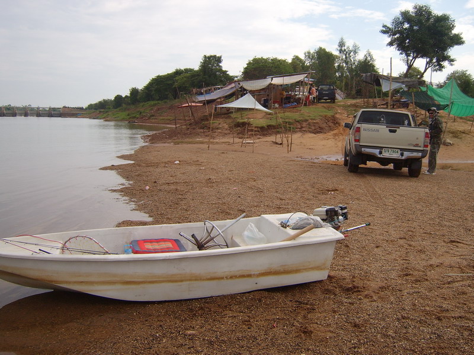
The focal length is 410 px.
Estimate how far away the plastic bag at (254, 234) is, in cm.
495.3
